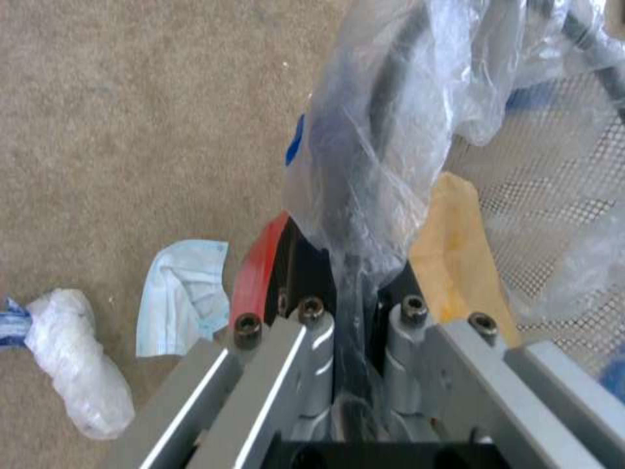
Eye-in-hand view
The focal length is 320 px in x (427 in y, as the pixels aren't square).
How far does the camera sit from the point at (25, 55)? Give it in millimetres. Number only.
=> 390
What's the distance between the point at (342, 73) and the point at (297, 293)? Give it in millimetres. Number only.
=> 55
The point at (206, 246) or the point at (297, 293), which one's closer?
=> point at (297, 293)
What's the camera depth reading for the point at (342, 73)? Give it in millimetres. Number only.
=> 103
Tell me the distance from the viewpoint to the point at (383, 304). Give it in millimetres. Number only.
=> 97
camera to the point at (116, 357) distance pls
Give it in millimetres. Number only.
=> 370
